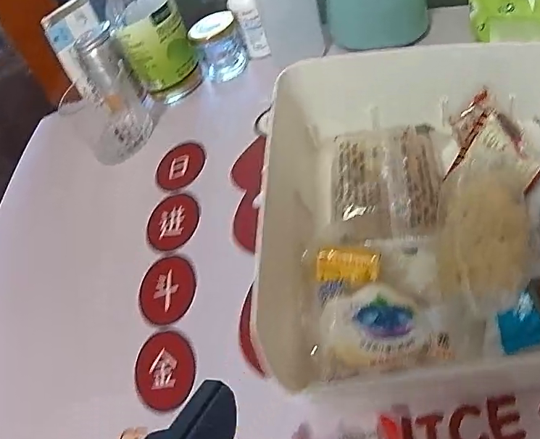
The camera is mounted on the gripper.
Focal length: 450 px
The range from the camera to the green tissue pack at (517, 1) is 13.7 in.
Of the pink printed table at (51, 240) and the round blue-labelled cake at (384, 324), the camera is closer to the round blue-labelled cake.
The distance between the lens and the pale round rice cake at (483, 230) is 8.7 in.
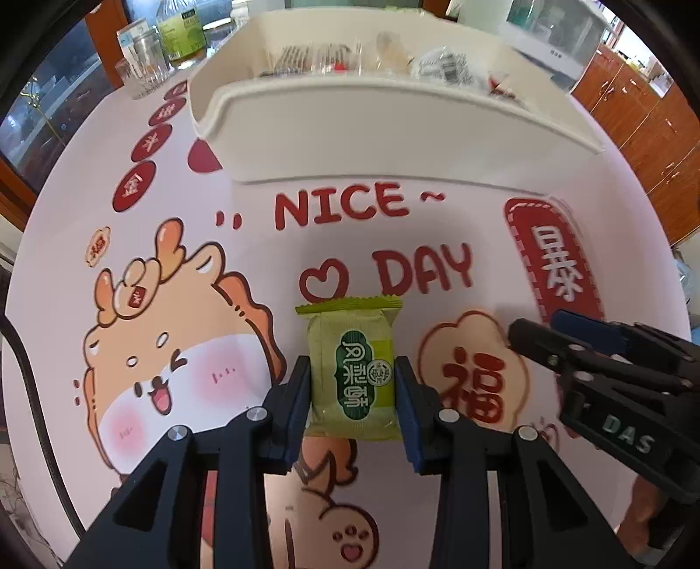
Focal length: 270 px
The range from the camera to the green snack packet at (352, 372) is 4.2 in.
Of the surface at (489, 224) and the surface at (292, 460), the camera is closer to the surface at (292, 460).
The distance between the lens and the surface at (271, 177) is 6.8 in.
